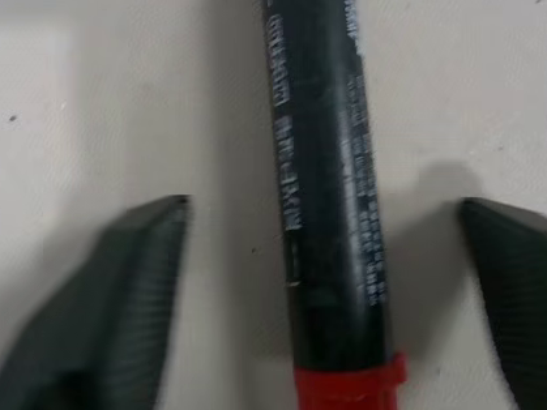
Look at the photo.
[request] Checking: how far is the spot at pixel (368, 308) from my camera right now? Tell me briefly.
[reply] Approximately 8.8 cm.
[request] Tell me how far into the scene the spot at pixel (436, 90) sits, measured from the camera. Tell me briefly.
[reply] Its depth is about 10.5 cm.
[request] Guess how far the spot at pixel (413, 163) is from the lens. Tell me briefly.
[reply] That's 10.4 cm.
